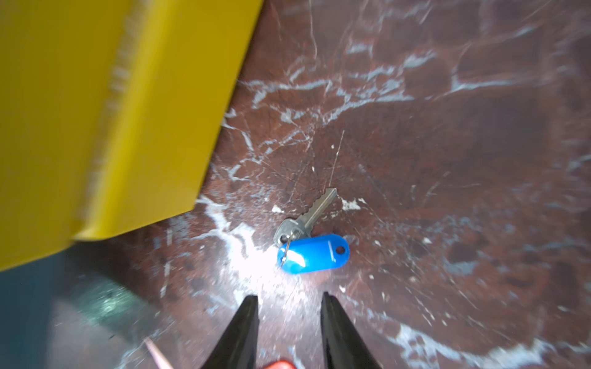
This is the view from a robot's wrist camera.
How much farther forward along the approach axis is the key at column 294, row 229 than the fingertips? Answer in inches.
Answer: approximately 2.1 in
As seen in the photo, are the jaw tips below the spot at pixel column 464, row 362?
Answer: no
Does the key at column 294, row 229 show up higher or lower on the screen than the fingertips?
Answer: higher
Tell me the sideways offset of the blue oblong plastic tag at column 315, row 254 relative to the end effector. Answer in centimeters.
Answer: 1.6 cm right
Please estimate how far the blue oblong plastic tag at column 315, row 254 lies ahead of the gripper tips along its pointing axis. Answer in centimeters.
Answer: approximately 4.0 cm
